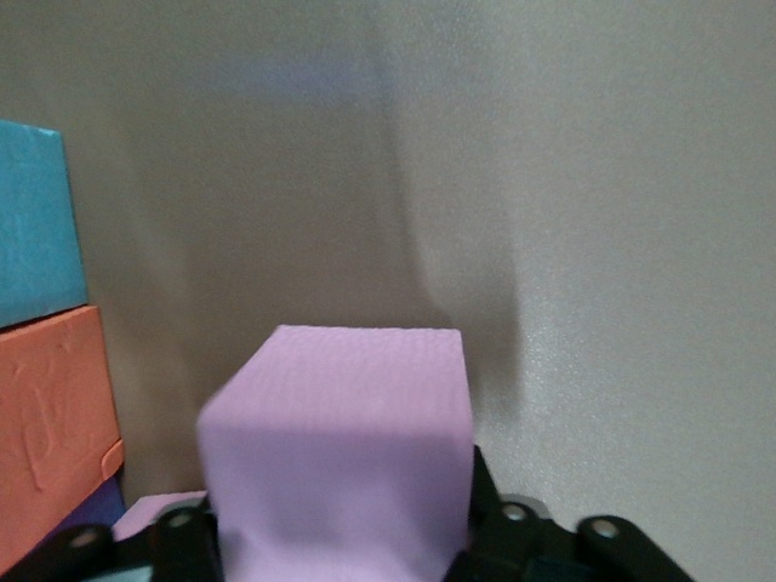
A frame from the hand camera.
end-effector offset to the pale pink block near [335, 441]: Left: 0.2 cm, up: 3.4 cm, back: 5.7 cm
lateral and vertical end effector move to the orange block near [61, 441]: Left: 9.3 cm, up: 1.5 cm
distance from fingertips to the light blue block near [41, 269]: 12.0 cm
